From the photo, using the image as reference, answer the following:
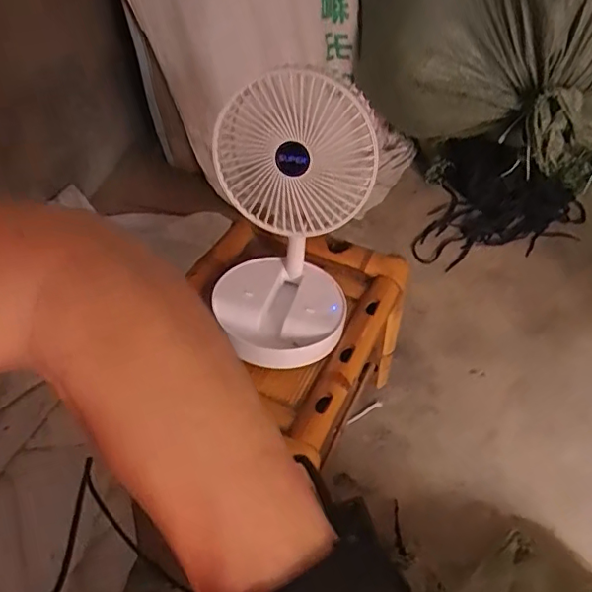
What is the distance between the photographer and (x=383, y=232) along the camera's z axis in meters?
1.21

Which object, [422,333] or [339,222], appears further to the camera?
[422,333]

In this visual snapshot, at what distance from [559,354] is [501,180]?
0.41 metres

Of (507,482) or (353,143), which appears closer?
(353,143)

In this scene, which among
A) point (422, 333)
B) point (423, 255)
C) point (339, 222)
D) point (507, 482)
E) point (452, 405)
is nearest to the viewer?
point (339, 222)

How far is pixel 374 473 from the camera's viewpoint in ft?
2.66

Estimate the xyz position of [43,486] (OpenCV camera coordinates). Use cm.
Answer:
(-34.0, 25.8, 74.1)

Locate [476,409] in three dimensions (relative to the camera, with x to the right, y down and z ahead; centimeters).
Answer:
(29.4, 18.6, 89.8)

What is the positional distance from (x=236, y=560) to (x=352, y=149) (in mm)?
410

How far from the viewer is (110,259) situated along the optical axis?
207 millimetres

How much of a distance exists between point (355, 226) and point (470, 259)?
0.25 metres

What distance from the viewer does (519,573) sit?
633mm

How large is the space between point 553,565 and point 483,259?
0.64 meters

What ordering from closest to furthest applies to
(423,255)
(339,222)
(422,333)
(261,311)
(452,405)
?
(339,222) < (261,311) < (452,405) < (422,333) < (423,255)

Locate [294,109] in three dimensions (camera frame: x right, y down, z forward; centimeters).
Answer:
(-0.1, -17.2, 50.5)

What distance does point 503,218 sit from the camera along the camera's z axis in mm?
1212

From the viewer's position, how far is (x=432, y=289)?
1.09 meters

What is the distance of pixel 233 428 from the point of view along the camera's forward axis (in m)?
0.20

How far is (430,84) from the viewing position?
41.45 inches

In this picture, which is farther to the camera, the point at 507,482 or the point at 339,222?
the point at 507,482

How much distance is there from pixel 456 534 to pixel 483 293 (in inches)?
19.69

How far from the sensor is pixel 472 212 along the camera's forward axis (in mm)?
1249

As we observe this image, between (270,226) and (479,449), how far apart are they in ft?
1.69
